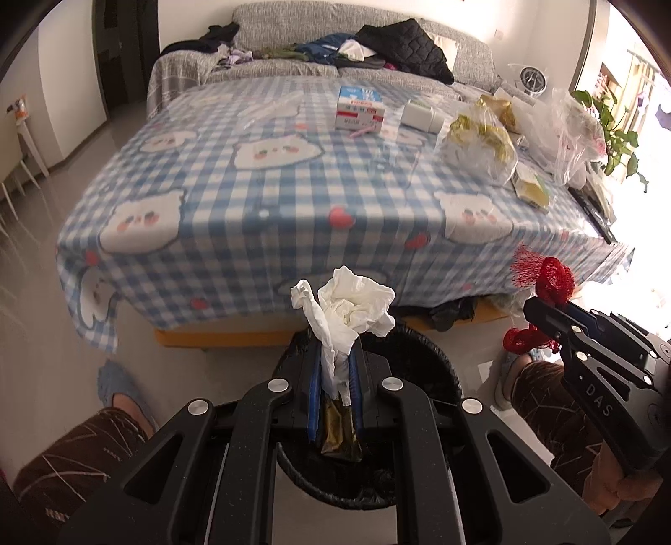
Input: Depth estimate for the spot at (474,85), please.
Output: 1.322m
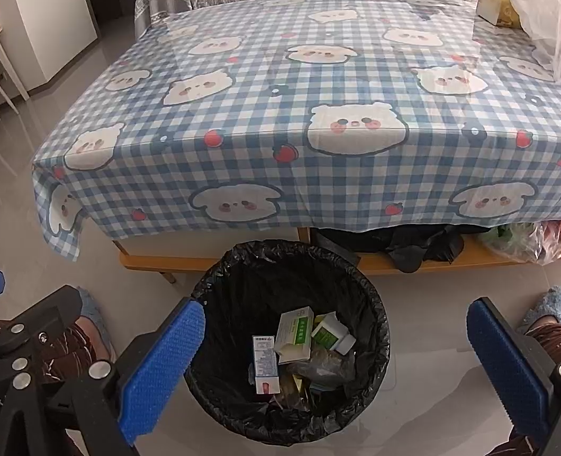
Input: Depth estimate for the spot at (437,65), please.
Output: 0.372m
